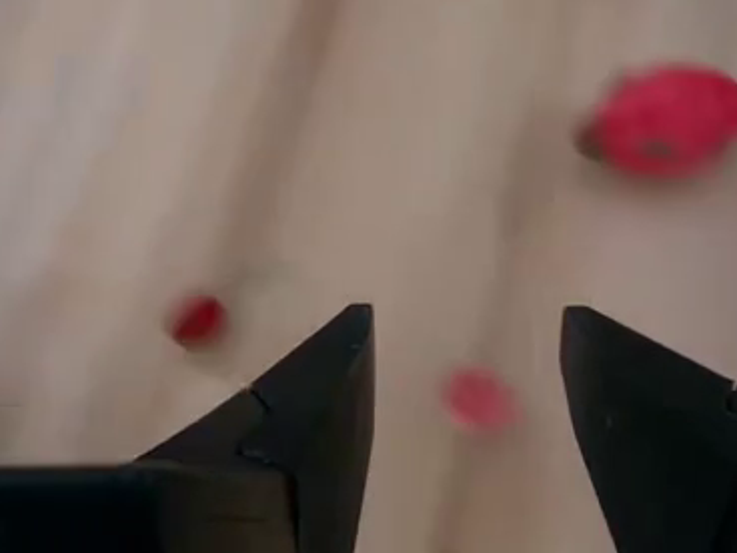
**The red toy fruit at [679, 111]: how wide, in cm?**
Probably around 5.1 centimetres.

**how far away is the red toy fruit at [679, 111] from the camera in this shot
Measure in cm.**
Its depth is about 26.1 centimetres.

